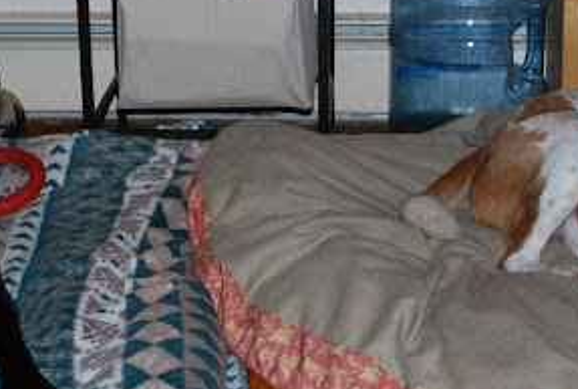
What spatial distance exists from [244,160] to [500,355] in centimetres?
90

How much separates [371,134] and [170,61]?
1.82 feet

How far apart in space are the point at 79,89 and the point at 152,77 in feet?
1.90

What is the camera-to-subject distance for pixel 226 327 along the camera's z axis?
2801 mm

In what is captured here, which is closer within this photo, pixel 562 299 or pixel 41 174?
pixel 562 299

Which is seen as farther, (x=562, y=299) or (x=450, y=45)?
(x=450, y=45)

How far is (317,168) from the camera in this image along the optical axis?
3227 mm

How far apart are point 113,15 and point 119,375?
1.52 metres

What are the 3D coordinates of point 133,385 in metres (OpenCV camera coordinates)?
(-0.27, 0.33, 2.47)

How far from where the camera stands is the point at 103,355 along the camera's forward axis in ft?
8.55

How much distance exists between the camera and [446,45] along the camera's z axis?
13.1ft

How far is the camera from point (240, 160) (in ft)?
10.5

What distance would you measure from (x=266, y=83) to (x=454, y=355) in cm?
133

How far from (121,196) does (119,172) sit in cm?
14

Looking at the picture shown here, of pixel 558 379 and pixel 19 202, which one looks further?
pixel 19 202

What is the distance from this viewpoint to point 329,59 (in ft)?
12.2

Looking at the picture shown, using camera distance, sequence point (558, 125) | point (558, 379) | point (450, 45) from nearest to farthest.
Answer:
point (558, 379) < point (558, 125) < point (450, 45)

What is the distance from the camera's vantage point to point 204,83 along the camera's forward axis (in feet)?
12.1

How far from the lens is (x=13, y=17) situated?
13.5 feet

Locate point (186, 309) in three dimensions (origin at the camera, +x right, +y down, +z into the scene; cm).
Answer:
(-20, 22, 277)

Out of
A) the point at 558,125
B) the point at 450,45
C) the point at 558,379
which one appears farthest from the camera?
the point at 450,45

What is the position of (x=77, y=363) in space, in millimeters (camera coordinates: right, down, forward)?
(-384, 307, 2609)

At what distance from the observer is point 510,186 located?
9.76 ft
